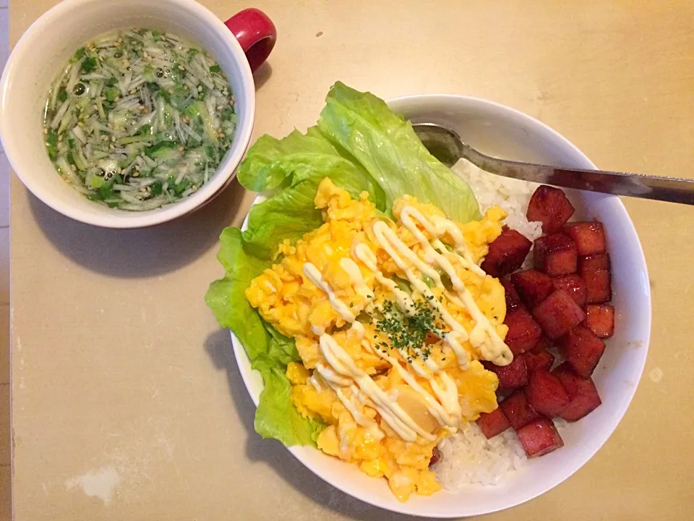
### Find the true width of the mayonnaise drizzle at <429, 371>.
about 3.4 in

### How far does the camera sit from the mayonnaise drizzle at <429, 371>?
about 14.1 in

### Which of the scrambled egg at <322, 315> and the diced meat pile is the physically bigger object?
the scrambled egg

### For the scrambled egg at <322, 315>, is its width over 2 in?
yes

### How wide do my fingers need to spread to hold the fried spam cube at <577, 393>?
about 0.8 in

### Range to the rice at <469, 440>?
about 15.5 in

